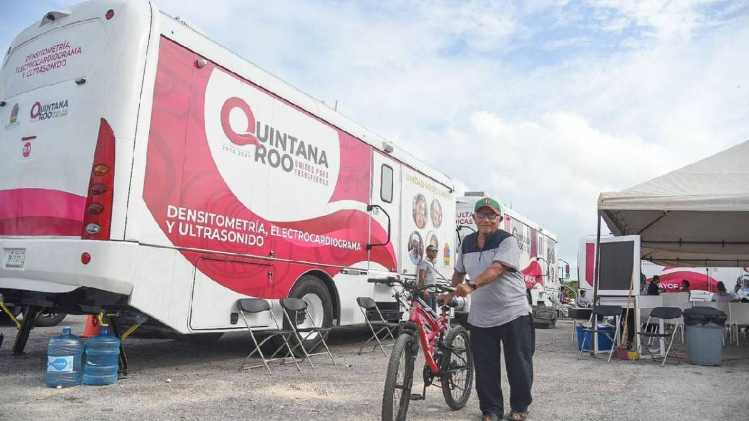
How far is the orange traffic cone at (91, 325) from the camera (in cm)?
795.7
